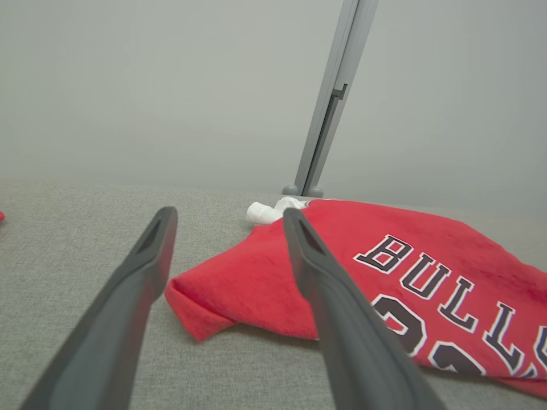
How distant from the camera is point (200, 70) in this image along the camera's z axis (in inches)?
21.72

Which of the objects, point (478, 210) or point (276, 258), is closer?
point (276, 258)

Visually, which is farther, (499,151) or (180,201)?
(499,151)

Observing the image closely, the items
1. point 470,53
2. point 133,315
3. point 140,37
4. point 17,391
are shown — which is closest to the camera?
point 133,315

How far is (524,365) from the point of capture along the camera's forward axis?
0.681 feet

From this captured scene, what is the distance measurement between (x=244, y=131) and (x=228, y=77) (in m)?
0.122

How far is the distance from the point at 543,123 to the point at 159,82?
0.941 meters

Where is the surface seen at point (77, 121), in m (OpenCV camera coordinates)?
(-0.431, -0.185, 0.554)

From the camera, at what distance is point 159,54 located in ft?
1.715

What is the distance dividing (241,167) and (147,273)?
2.045 ft

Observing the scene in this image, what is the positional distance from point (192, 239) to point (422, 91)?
25.07 inches

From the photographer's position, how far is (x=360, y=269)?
0.239 metres

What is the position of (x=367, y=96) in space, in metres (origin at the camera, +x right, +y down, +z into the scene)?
(0.210, -0.245, 0.648)

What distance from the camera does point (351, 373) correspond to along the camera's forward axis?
0.191 feet

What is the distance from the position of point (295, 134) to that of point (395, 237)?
1.422 ft

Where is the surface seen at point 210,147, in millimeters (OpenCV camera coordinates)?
(-149, -135, 641)

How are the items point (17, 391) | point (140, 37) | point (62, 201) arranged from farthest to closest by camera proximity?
1. point (140, 37)
2. point (62, 201)
3. point (17, 391)

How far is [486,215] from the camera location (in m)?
0.517

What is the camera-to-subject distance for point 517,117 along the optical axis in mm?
731

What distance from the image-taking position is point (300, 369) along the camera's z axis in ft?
0.637

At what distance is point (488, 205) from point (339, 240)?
2.697 feet

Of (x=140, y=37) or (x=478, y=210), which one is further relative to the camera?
(x=478, y=210)

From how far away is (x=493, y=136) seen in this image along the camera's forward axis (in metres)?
0.752
